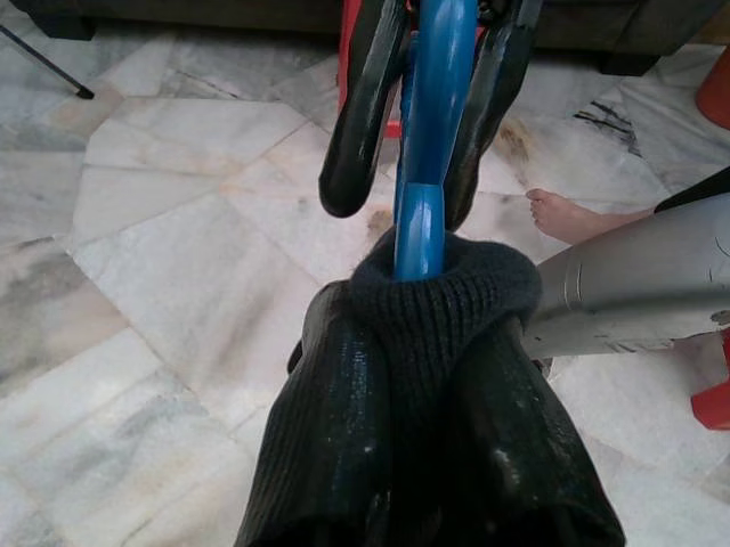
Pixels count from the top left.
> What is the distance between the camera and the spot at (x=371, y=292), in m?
That's 0.068 m.
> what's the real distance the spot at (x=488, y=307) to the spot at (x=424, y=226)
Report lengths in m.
Close to 0.018 m.
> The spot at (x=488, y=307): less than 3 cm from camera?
No
